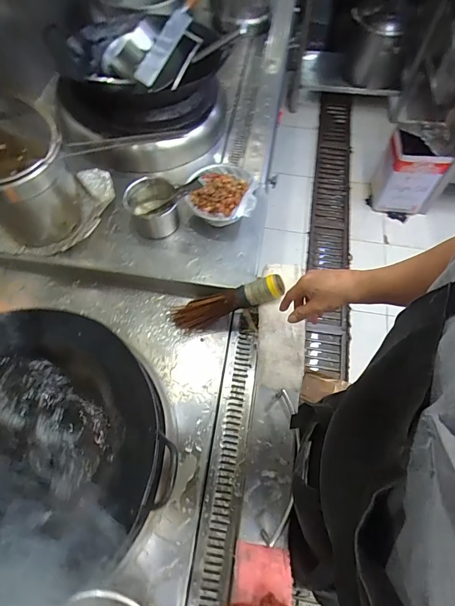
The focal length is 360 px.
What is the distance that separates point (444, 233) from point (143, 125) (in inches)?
69.37

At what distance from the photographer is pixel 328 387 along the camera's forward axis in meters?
1.54

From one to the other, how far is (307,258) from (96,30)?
1285 mm

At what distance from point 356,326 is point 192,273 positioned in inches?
40.47

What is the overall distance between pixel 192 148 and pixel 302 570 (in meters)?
1.07

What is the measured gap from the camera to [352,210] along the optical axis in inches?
79.06

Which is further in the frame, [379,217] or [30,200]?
[379,217]

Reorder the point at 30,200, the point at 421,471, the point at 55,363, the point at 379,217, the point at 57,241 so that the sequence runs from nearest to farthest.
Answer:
the point at 421,471 → the point at 55,363 → the point at 30,200 → the point at 57,241 → the point at 379,217

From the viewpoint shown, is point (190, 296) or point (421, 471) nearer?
point (421, 471)

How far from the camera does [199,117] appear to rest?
1060mm

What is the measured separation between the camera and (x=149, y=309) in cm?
85.4

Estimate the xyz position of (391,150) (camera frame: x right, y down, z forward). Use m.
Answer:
(0.803, -0.745, 1.779)

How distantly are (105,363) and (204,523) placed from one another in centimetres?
35.0

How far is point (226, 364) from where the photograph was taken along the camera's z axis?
80.3 centimetres

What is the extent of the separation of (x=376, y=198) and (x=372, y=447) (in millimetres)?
1876

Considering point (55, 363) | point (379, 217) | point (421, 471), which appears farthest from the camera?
point (379, 217)

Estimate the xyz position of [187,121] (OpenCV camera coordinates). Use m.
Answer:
(-0.113, -0.514, 1.027)

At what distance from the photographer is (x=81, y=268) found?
84.8 centimetres

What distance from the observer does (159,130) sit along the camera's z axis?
1007 millimetres

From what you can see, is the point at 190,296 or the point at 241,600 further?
the point at 190,296

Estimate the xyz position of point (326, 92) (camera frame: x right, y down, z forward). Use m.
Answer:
(0.682, -1.446, 2.494)

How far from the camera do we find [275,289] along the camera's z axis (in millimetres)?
753

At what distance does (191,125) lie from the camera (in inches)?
40.54
